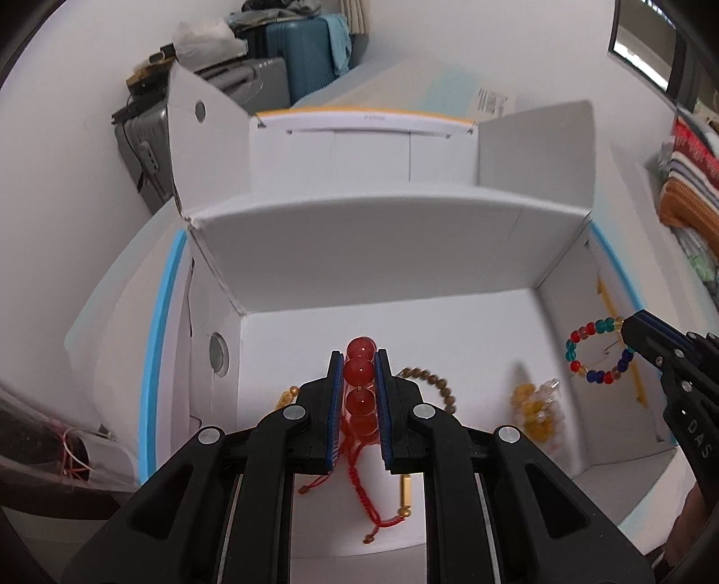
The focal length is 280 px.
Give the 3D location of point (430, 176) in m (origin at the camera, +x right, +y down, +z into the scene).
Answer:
(0.109, -0.176, 0.374)

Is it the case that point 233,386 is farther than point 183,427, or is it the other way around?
point 233,386

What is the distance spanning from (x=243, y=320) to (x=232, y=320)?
2.0 cm

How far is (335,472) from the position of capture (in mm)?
177

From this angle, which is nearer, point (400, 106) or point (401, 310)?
point (401, 310)

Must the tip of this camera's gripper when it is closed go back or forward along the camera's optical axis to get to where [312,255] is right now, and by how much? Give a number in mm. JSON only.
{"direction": "forward", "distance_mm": 62}

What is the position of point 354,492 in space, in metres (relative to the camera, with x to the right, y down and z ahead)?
(-0.002, 0.148, 0.169)

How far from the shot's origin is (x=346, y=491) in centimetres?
16.9

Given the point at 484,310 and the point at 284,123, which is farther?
the point at 284,123

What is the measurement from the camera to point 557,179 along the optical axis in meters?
0.218

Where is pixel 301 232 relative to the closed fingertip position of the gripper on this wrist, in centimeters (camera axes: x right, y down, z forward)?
(-3.6, -7.5, 4.3)

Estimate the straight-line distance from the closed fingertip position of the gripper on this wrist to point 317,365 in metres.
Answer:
0.101

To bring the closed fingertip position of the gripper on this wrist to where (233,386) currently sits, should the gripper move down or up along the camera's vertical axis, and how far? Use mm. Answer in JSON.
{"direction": "down", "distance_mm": 39}

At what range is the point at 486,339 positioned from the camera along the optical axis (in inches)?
9.48

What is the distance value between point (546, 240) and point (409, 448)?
0.760 feet

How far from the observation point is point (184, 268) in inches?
5.55

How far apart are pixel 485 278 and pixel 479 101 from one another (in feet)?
2.479

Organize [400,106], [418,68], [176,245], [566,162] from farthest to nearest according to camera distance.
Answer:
[418,68] → [400,106] → [566,162] → [176,245]

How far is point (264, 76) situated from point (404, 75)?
1.525 feet

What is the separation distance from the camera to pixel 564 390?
8.29 inches

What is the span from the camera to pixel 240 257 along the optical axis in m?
0.182

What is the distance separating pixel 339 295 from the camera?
239 mm

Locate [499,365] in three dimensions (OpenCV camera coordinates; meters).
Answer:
(0.132, 0.065, 0.227)

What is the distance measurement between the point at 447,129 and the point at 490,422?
0.387 m

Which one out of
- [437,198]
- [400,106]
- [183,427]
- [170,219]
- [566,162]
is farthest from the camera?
[400,106]

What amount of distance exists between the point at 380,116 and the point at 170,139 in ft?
0.969

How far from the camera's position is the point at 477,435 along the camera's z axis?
2.58 inches
